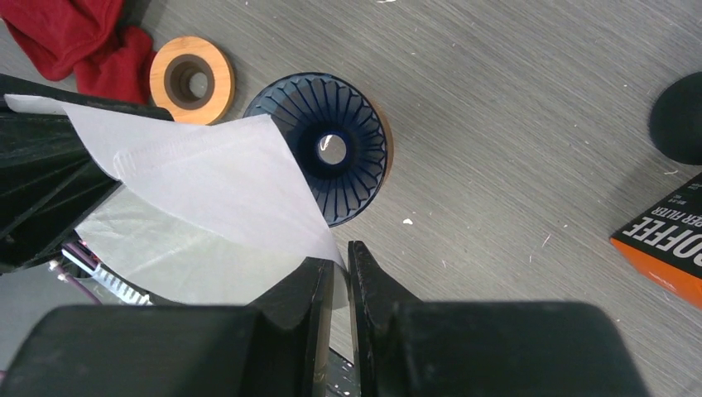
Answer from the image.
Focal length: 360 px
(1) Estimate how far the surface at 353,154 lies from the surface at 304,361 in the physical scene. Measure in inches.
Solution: Around 8.4 in, point to point.
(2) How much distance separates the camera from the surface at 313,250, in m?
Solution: The camera is 0.127 m from the surface at 313,250.
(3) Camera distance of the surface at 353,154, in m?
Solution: I'd estimate 0.265 m.
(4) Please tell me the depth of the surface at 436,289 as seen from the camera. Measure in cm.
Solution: The surface at 436,289 sits about 42.5 cm away.
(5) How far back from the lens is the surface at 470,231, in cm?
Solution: That's 40.8 cm.
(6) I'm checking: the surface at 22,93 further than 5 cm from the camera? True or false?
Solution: True
